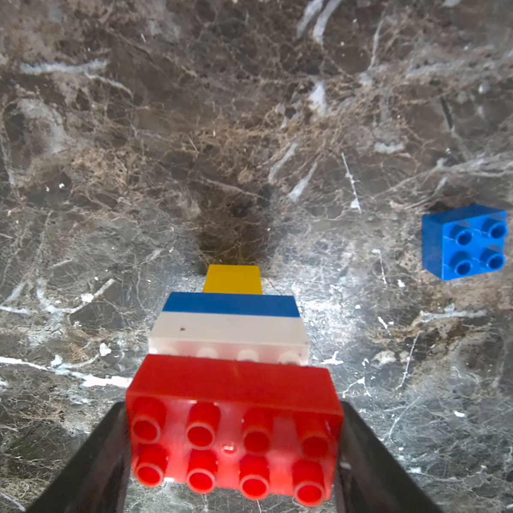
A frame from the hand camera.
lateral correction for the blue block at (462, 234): right
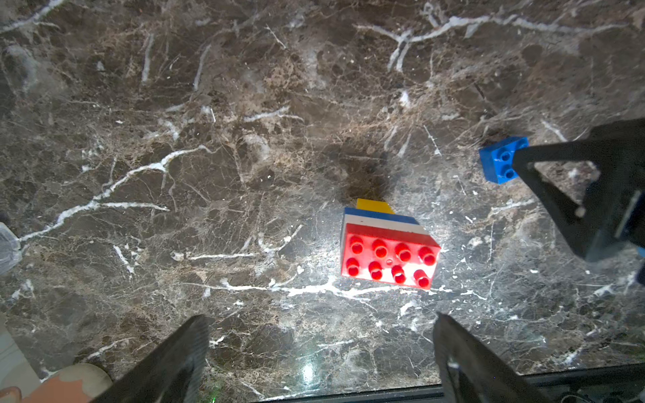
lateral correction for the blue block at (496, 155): right
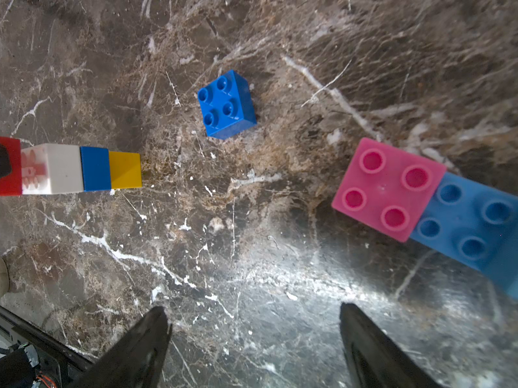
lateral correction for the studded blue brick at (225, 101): left
